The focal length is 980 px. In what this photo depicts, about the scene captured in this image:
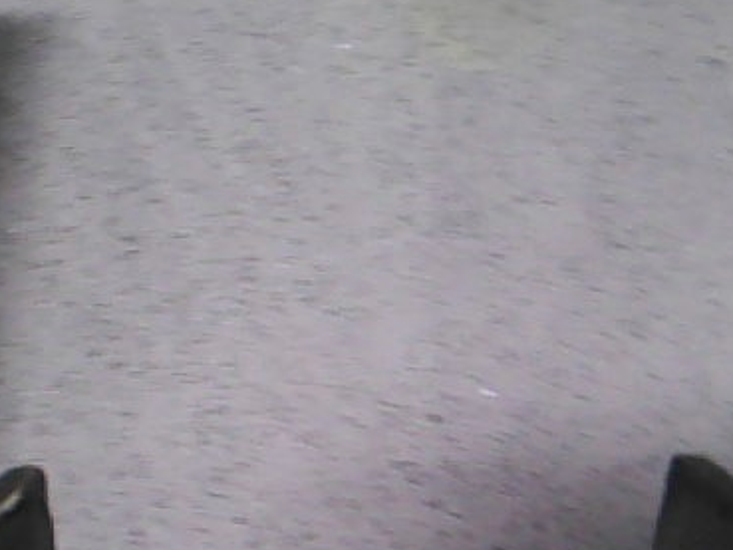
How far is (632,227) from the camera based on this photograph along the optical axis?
0.34 metres

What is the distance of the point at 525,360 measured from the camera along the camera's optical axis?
31.5 centimetres

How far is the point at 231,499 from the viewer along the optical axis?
0.972 feet

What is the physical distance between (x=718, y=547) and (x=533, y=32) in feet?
0.99

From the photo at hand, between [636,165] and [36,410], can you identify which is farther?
[636,165]

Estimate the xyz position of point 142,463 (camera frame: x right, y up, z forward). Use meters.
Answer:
(-0.069, -0.058, 0.302)

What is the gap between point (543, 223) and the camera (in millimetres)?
338

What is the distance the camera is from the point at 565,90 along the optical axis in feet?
1.19

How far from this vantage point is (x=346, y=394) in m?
0.31

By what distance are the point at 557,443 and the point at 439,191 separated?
9.7cm

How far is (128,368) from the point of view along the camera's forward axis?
0.32 meters

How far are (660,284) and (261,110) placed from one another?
155mm

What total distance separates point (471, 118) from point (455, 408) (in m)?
0.11

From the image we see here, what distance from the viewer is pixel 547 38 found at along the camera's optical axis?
0.38 meters

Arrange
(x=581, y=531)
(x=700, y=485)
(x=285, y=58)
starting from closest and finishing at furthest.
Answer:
(x=700, y=485), (x=581, y=531), (x=285, y=58)

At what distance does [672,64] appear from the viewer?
14.49 inches

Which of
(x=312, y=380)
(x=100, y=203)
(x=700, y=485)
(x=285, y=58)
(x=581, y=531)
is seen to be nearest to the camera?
(x=700, y=485)

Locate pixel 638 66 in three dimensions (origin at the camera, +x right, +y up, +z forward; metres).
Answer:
(0.102, 0.078, 0.368)

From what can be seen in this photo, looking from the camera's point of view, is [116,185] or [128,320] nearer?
[128,320]

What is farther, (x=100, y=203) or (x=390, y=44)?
(x=390, y=44)

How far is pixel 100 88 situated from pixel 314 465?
168mm

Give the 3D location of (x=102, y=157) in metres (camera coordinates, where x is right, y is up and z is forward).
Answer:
(-0.096, 0.042, 0.354)

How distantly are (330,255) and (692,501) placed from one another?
23.6cm
